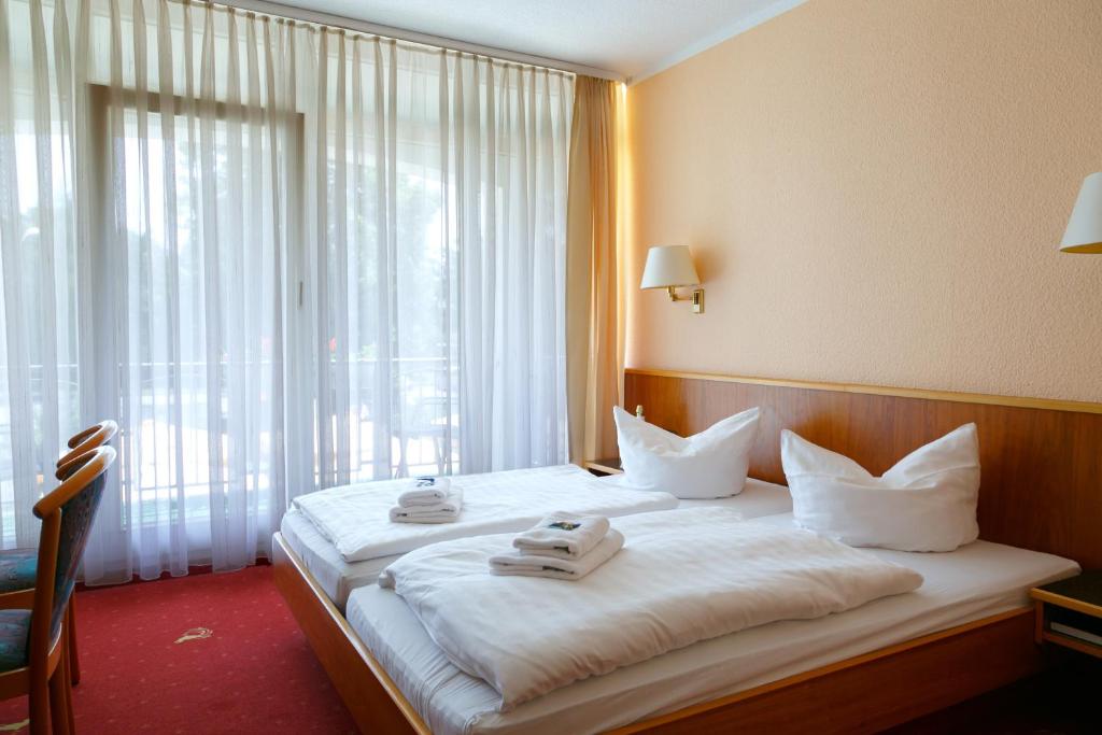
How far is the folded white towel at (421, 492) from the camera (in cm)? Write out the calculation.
Opposite edges: (397, 499), (451, 494)
Actual size ≈ 19.4 cm
Size in the image = √((451 − 397)² + (499 − 494)²) = 54 px
Focal length ≈ 740 px
Depth = focal length × actual size / size in the image = 740 × 19.4 / 54 = 265.9 cm
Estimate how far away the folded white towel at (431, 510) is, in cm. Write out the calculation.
Opposite edges: (390, 520), (463, 503)
Actual size ≈ 26.7 cm
Size in the image = √((463 − 390)² + (520 − 503)²) = 75 px
Depth = focal length × actual size / size in the image = 740 × 26.7 / 75 = 263.4 cm
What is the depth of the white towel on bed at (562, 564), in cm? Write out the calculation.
Opposite edges: (492, 572), (624, 543)
Actual size ≈ 35.0 cm
Size in the image = √((624 − 492)² + (572 − 543)²) = 135 px
Depth = focal length × actual size / size in the image = 740 × 35.0 / 135 = 191.9 cm
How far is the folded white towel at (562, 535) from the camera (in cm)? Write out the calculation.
Opposite edges: (519, 533), (603, 539)
Actual size ≈ 22.5 cm
Size in the image = √((603 − 519)² + (539 − 533)²) = 84 px
Depth = focal length × actual size / size in the image = 740 × 22.5 / 84 = 198.2 cm
